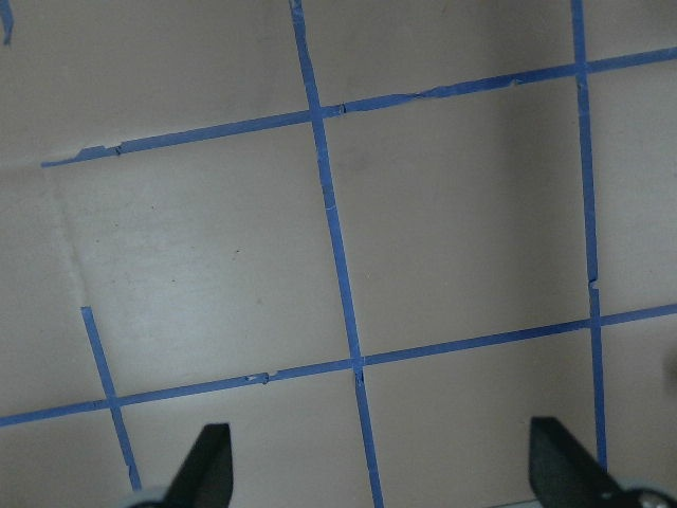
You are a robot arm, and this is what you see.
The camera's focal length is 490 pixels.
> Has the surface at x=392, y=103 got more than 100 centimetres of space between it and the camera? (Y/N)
N
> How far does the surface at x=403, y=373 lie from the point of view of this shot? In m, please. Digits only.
0.49
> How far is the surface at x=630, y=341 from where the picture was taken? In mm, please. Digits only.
491
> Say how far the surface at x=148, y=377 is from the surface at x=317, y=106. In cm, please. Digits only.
31
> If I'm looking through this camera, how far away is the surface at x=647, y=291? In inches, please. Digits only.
19
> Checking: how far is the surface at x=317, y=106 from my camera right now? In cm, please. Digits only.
44
